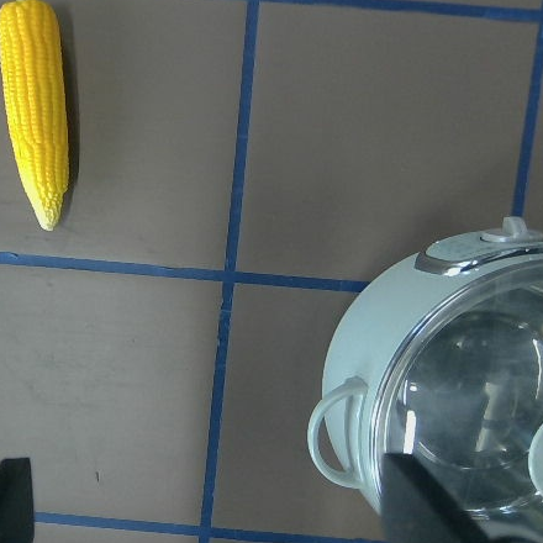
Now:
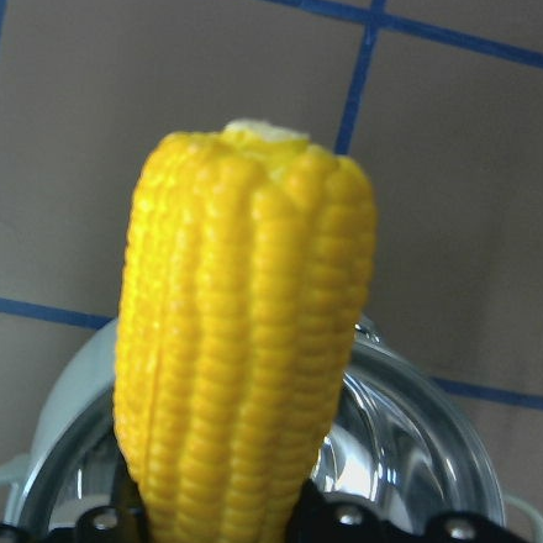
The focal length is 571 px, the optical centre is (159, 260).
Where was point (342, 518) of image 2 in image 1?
on the gripper
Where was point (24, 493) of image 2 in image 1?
[367, 397]
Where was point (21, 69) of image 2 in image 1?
[273, 99]
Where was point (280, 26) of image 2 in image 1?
[471, 35]
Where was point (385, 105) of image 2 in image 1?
out of view
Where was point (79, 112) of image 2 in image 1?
[319, 125]
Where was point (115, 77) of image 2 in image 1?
[344, 94]
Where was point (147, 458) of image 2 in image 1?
moved
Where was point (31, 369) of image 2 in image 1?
[300, 326]
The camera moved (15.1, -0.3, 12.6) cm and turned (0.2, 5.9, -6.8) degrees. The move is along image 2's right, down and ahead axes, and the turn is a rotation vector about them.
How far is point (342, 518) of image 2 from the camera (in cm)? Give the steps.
In image 1: it moves with the camera, so can't triangulate
Depth by eye ~ 11.1 cm
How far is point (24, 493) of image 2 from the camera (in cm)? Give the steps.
In image 1: (367, 397)
Lens distortion: small
Without the rotation = (367, 397) rotated by (-0.2, -5.9, 6.8) degrees = (286, 415)
Shift in x = 286 - 24 = 262 px
Pixels from centre = 286 - 159 = 127 px
Depth = (focal length * move right - pixels from centre * move ahead) / shift = (571 * 15.1 - 127 * 12.6) / 262 = (8622.1 - 1600.2) / 262 = 7021.9 / 262 = 26.8 cm
